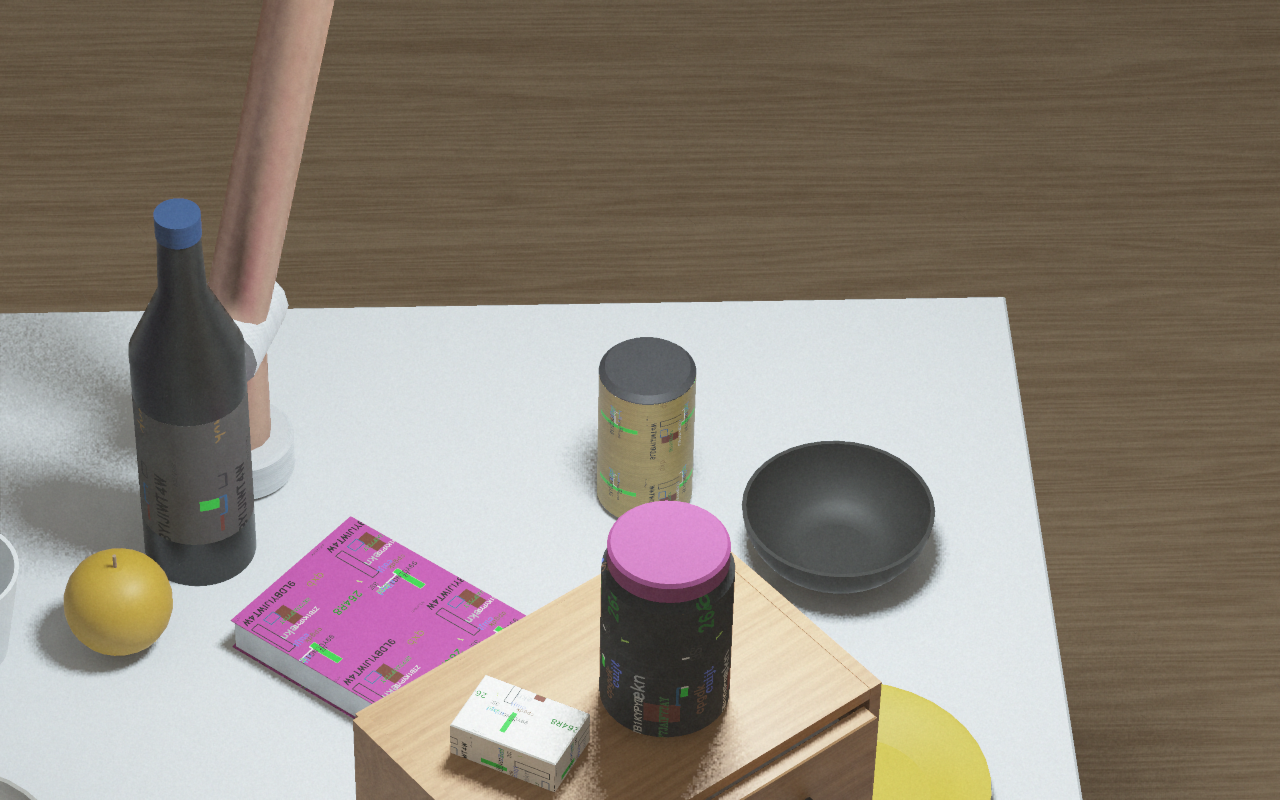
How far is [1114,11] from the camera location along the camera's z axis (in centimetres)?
485.4

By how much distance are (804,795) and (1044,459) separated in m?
1.805

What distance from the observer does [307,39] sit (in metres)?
2.786

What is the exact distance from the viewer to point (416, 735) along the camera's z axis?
100.14 inches

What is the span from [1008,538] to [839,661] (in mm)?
487

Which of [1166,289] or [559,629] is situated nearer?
[559,629]

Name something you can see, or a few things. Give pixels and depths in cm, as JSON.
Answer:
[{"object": "book", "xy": [364, 618], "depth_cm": 295.3}, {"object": "can", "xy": [645, 424], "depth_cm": 298.7}]

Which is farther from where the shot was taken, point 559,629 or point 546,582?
point 546,582

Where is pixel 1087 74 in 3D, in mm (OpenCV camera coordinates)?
(480, -349, 4774)

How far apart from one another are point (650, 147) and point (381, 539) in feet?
5.627

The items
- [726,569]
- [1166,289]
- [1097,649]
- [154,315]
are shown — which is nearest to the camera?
[726,569]

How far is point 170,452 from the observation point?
292.3 cm

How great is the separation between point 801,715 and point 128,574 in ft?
1.859

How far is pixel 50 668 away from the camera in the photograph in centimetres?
295.1

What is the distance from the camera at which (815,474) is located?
306.2 centimetres

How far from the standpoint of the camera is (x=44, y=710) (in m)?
2.923

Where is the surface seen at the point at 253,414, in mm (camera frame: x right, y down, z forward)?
(-264, 10, 3033)

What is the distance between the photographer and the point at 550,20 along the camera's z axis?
4.825 m
